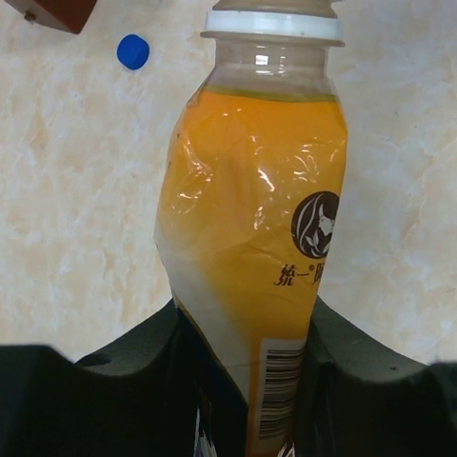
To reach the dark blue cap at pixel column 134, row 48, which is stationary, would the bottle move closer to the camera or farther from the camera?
farther
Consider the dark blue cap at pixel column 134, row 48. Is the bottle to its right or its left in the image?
right
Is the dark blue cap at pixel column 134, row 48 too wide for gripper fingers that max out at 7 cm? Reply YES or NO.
NO.
